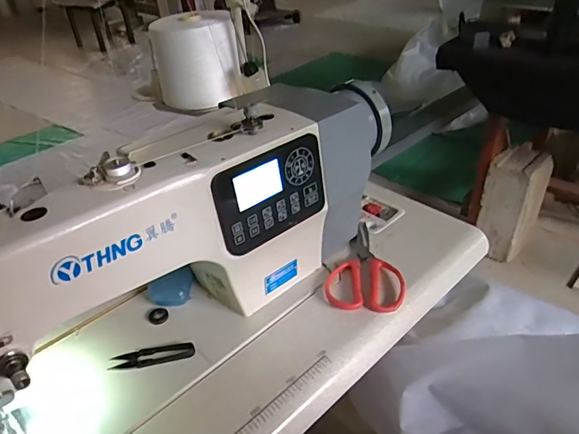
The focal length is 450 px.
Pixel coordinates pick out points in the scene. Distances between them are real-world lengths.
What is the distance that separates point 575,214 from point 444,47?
0.921 m

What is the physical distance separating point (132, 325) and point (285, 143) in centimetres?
30.8

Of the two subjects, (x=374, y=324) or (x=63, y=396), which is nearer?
(x=63, y=396)

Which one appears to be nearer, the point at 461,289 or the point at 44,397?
the point at 44,397

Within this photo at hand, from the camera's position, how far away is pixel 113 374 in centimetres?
53.0

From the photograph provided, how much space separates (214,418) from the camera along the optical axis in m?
0.477

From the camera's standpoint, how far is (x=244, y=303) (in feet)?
1.893

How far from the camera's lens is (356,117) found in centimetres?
60.1

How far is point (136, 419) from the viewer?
0.491m

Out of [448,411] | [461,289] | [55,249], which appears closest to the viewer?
[55,249]

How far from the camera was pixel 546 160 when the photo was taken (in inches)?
60.95

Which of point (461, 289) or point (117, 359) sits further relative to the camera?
point (461, 289)

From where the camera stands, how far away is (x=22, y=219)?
39.6 centimetres

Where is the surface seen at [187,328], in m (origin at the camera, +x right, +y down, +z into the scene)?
(-0.130, 0.142, 0.578)

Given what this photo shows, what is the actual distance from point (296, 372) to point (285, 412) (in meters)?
0.046

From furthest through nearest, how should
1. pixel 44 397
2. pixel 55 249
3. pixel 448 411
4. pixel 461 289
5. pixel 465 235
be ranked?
pixel 461 289 > pixel 448 411 > pixel 465 235 > pixel 44 397 > pixel 55 249

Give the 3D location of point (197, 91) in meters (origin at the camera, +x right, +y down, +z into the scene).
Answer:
(-0.178, -0.243, 0.881)

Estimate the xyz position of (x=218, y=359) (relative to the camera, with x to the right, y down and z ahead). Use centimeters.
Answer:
(-8.5, 16.9, 53.9)

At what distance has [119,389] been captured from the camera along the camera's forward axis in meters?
0.516

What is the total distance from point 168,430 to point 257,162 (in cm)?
29.2

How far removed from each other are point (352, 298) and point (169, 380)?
247mm

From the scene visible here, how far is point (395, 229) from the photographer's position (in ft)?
2.404

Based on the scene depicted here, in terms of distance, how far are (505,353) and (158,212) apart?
1.924ft
